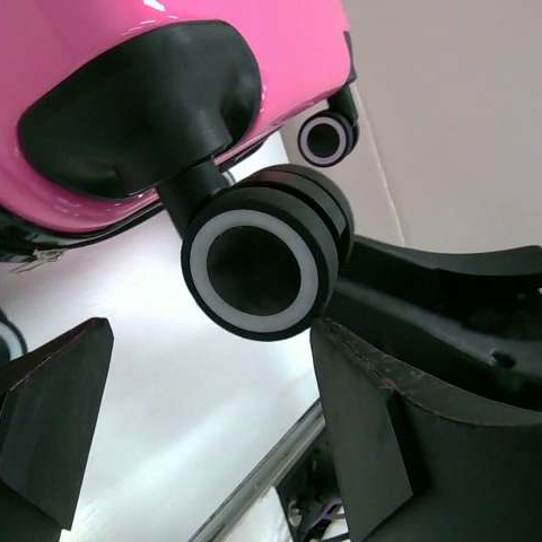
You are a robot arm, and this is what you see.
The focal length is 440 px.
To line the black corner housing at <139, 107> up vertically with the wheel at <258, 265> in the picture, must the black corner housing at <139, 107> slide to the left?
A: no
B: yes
A
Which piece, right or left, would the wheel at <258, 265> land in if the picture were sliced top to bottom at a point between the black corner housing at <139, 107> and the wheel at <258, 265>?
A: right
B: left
A
